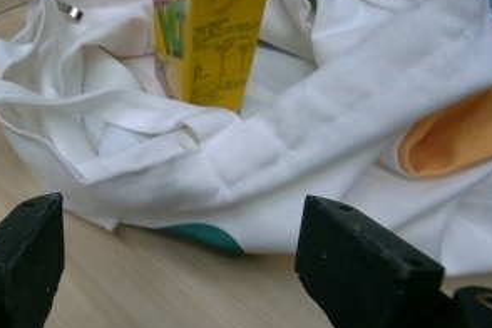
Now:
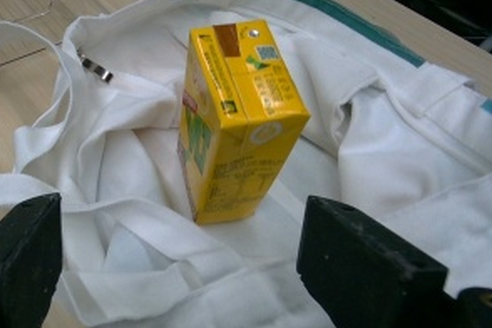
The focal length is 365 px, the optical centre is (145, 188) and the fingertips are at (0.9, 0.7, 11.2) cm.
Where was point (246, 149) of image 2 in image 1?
[221, 3]
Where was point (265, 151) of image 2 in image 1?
[239, 8]
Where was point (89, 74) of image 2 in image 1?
[60, 12]
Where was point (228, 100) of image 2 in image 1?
out of view
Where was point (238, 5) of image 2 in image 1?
out of view
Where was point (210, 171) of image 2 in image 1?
[189, 42]
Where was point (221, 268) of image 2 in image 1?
[217, 124]
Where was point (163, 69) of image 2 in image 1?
[131, 3]
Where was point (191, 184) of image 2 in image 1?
[174, 87]
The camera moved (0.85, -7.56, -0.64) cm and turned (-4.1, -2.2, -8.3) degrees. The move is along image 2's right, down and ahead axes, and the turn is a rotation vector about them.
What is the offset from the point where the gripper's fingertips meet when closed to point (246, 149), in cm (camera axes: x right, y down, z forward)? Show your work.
Same point in image 1: (221, 3)
Lens distortion: small
Without the rotation = (221, 3) rotated by (4.1, 2.2, 8.3) degrees = (268, -18)
Shift in y = -18 − 149 = -167 px
Pixels from centre = -18 − 188 = -206 px
Depth = (focal length × move down − pixels from centre × move ahead) ÷ shift = (365 × (-7.56) − (-206) × (-0.64)) ÷ (-167) = (-2759.4 − 131.84) ÷ (-167) = -2891.24 ÷ (-167) = 17.3 cm
Right of the camera = (x − centre x) × depth ÷ focal length = (246 − 145) × 17.3 ÷ 365 = 4.8 cm
Down from the camera = (y − centre y) × depth ÷ focal length = (149 − 188) × 17.3 ÷ 365 = -1.8 cm
From the fingertips = (right, down, depth) − fingertips = (4.8, -1.8, 17.3) − (0.9, 0.7, 11.2) = (3.9, -2.5, 6.1) cm
Between the fingers? no
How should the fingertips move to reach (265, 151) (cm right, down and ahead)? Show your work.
Same point in image 1: (239, 8)
Lens distortion: small
Without the rotation = (239, 8) rotated by (4.1, 2.2, 8.3) degrees = (286, -11)
Shift in y = -11 − 151 = -162 px
Pixels from centre = -11 − 188 = -199 px
Depth = (focal length × move down − pixels from centre × move ahead) ÷ shift = (365 × (-7.56) − (-199) × (-0.64)) ÷ (-162) = (-2759.4 − 127.36) ÷ (-162) = -2886.76 ÷ (-162) = 17.8 cm
Right of the camera = (x − centre x) × depth ÷ focal length = (265 − 145) × 17.8 ÷ 365 = 5.9 cm
Down from the camera = (y − centre y) × depth ÷ focal length = (151 − 188) × 17.8 ÷ 365 = -1.8 cm
From the fingertips = (right, down, depth) − fingertips = (5.9, -1.8, 17.8) − (0.9, 0.7, 11.2) = (5.0, -2.5, 6.6) cm
Between the fingers? no
